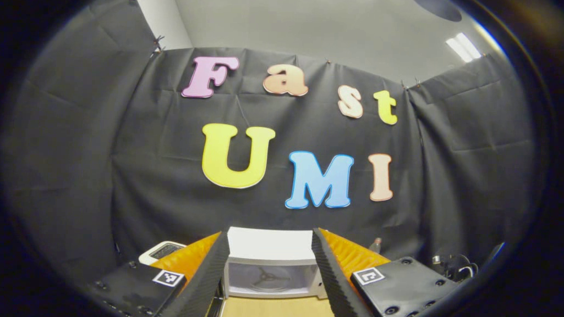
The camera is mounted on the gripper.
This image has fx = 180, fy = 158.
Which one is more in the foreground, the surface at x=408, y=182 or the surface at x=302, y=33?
surface at x=408, y=182
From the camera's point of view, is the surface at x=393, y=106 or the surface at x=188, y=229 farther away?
surface at x=393, y=106
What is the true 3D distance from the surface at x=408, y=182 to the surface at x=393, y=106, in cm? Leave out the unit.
63.7
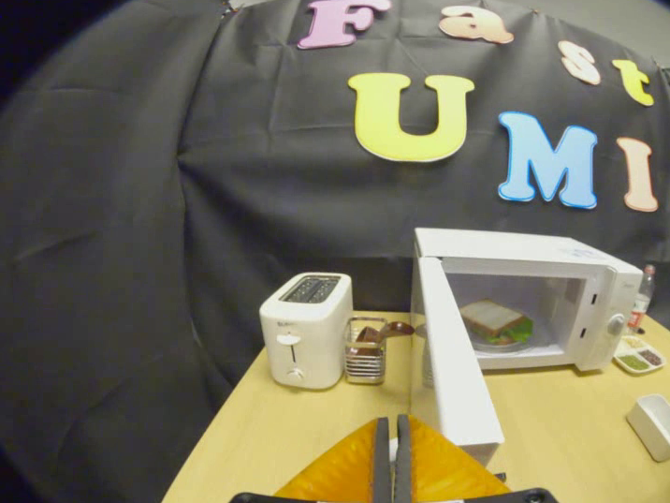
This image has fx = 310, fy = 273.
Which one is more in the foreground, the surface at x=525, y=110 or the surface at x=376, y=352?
surface at x=376, y=352
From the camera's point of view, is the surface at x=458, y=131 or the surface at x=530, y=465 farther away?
surface at x=458, y=131
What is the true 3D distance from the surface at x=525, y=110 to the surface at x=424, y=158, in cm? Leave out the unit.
38.9
